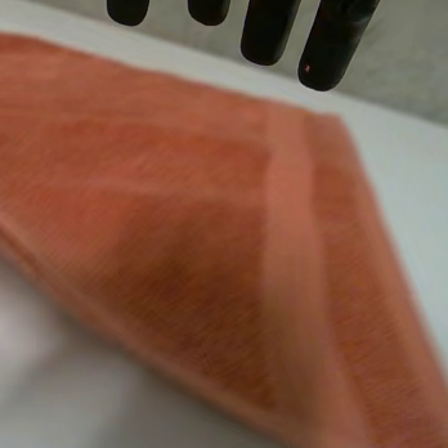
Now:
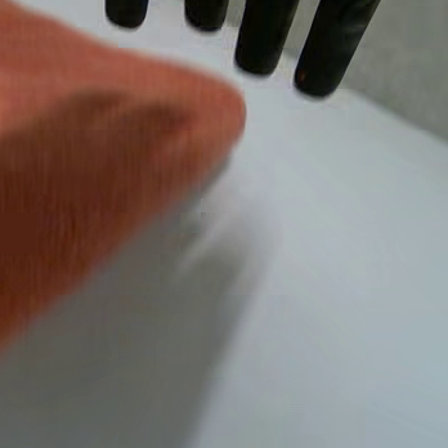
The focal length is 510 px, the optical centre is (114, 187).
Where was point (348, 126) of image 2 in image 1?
[396, 156]
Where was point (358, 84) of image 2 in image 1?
[397, 106]
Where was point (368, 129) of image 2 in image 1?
[418, 153]
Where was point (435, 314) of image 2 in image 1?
out of view
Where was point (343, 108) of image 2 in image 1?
[387, 136]
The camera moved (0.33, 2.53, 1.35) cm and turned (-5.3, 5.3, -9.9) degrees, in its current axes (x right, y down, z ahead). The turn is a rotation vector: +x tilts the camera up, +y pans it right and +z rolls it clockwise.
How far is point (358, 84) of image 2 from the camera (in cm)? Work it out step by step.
In image 1: (397, 106)
Lens distortion: small
Without the rotation = (397, 106) rotated by (5.3, -5.3, 9.9) degrees = (355, 107)
Disparity in y = 107 - 84 = 23 px
Pixels from centre = 107 - 187 = -80 px
Depth = (focal length * move down - pixels from centre * move ahead) / disparity = (510 * 2.53 - (-80) * 1.35) / 23 = (1290.3 - (-108)) / 23 = 1398.3 / 23 = 60.8 cm
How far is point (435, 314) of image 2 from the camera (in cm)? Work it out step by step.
In image 1: out of view, so can't triangulate
Depth by eye ~ 23.2 cm
